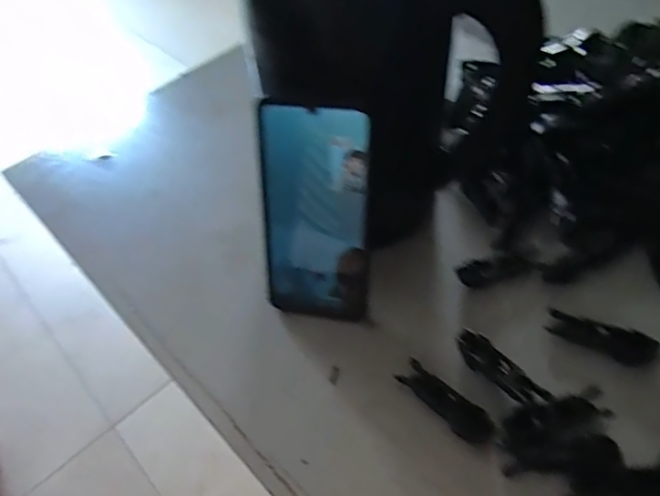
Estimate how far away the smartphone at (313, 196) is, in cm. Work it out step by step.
Edges: (313, 108), (312, 315)
True span parallel to the image plane ≈ 14.8 cm
Span in pixels = √((313 − 312)² + (315 − 108)²) = 207 px
Focal length ≈ 510 px
Distance = focal length × true span / span in pixels = 510 × 14.8 / 207 = 36.5 cm
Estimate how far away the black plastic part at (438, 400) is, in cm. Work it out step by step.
Edges: (396, 374), (488, 441)
True span parallel to the image plane ≈ 7.7 cm
Span in pixels = √((488 − 396)² + (441 − 374)²) = 114 px
Distance = focal length × true span / span in pixels = 510 × 7.7 / 114 = 34.4 cm
